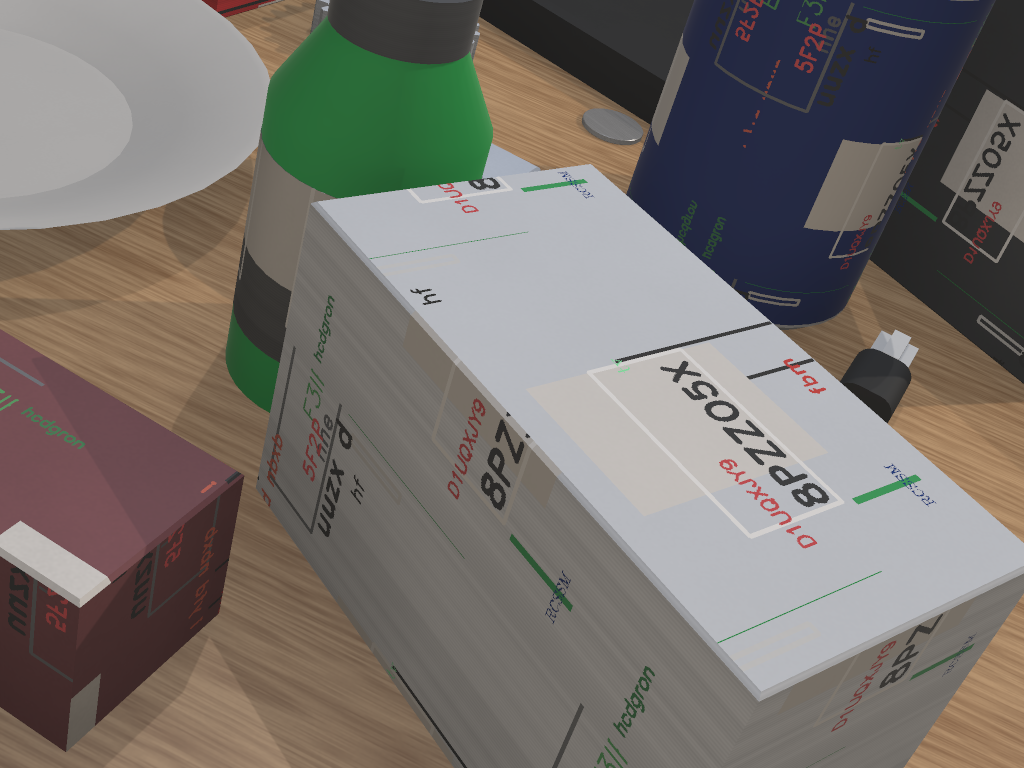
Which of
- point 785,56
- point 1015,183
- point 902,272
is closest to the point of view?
point 785,56

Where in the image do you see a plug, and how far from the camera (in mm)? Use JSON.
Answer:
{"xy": [882, 373], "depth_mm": 376}

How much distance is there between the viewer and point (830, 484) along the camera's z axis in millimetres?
225

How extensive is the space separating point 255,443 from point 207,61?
15.2 centimetres

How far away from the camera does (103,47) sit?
1.367ft

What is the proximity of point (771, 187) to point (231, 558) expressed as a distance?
0.579 feet

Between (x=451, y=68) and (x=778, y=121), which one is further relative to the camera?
(x=778, y=121)

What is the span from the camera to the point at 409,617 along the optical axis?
254mm

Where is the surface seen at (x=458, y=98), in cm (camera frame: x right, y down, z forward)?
(-1.1, -5.8, 28.1)

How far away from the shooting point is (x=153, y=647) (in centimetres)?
24.6

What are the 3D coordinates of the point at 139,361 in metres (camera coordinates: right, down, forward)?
(-0.086, -0.005, 0.320)

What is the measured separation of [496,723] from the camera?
23.8 cm

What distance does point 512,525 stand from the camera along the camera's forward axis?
0.729 ft

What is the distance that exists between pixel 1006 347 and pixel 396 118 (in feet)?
0.74

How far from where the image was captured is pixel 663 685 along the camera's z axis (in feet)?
0.66

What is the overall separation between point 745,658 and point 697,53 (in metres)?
0.22

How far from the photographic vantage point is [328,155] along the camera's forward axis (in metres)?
0.28

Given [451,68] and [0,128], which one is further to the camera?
[0,128]
